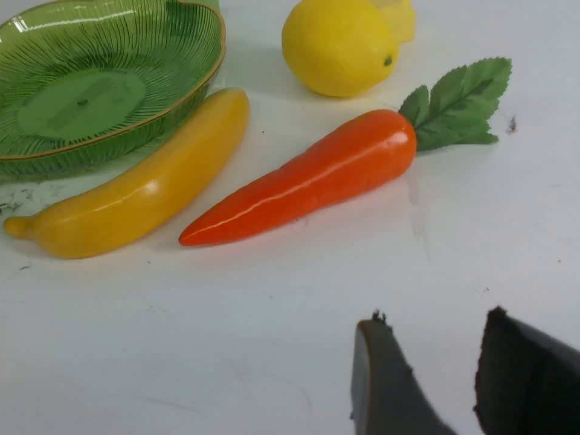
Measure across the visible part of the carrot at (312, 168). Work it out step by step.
Real size ≈ 17.1 cm
Endpoints: (211, 207), (499, 96)
Size in pixels = √((499 - 211)² + (207 - 96)²) = 309 px
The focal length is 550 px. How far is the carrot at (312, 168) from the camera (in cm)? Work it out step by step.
Distance from the camera = focal length × real size / size in pixels = 550 × 17.1 / 309 = 30.4 cm
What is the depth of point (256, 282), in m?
0.286
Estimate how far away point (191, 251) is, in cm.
31.1
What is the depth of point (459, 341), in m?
0.244
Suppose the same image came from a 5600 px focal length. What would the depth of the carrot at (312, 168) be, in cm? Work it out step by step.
Distance from the camera = focal length × real size / size in pixels = 5600 × 17.1 / 309 = 309.9 cm
